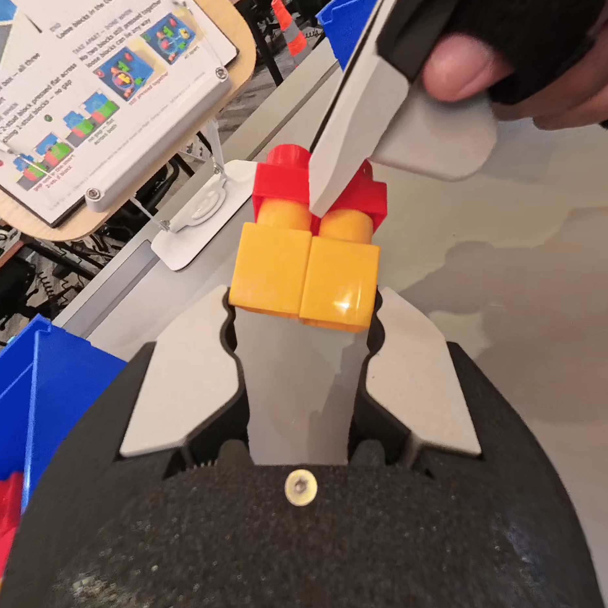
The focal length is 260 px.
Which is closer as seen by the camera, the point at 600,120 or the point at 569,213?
the point at 600,120

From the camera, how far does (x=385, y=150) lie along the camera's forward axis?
96 millimetres

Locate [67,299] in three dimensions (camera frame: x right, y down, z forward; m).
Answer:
(-2.286, -0.045, 2.554)

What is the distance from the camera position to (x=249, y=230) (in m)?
0.117

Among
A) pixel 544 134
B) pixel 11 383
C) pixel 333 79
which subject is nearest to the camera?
pixel 544 134

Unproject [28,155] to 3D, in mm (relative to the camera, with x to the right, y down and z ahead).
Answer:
(-272, -147, 261)

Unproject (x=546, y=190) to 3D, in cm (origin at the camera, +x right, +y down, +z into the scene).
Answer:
(17.7, -8.3, 19.0)

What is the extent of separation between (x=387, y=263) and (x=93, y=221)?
31.1 centimetres

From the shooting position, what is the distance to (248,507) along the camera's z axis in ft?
0.152

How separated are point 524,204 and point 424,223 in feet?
0.221

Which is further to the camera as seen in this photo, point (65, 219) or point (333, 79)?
point (333, 79)

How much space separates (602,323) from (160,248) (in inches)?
20.58

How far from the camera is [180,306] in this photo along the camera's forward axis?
33.9 cm

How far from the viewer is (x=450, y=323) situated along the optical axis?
0.175m

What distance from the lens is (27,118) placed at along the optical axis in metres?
0.258

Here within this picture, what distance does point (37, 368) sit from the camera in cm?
19.5

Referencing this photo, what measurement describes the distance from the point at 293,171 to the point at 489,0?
78 millimetres

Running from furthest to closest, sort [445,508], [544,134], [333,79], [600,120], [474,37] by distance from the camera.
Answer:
1. [333,79]
2. [544,134]
3. [600,120]
4. [474,37]
5. [445,508]

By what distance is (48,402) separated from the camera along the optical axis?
0.178 metres

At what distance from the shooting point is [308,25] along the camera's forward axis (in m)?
2.884

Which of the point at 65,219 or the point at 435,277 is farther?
the point at 65,219

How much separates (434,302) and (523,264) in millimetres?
59

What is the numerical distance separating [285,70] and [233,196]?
368.3 cm
